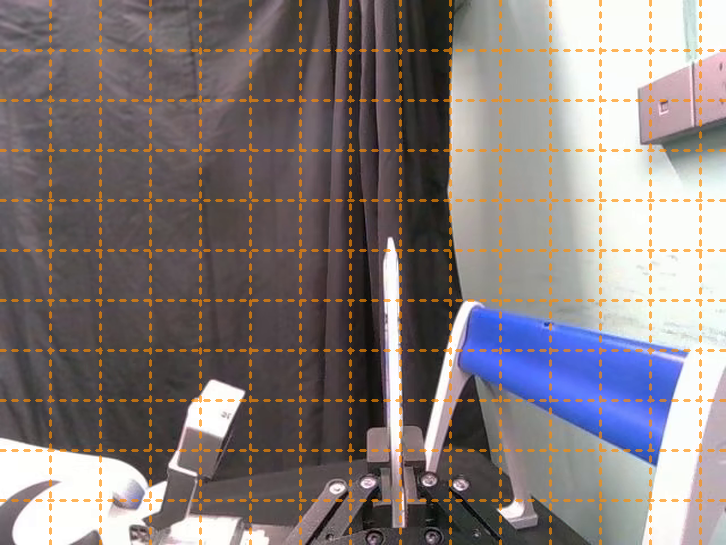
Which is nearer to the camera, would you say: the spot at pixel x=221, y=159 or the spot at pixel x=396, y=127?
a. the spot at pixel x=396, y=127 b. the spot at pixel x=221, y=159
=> a. the spot at pixel x=396, y=127
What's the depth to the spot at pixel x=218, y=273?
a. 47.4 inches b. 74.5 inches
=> a. 47.4 inches
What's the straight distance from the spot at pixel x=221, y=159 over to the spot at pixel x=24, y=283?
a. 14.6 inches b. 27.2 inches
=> b. 27.2 inches
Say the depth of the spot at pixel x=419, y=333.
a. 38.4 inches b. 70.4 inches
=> a. 38.4 inches
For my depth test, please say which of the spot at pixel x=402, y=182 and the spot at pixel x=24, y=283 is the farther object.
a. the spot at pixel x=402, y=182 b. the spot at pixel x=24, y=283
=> b. the spot at pixel x=24, y=283
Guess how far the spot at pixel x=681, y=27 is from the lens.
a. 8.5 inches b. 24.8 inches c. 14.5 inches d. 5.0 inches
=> b. 24.8 inches
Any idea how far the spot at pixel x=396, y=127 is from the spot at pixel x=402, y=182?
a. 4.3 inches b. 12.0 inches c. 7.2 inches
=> a. 4.3 inches
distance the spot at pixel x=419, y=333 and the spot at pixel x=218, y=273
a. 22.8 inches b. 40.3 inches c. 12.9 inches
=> a. 22.8 inches
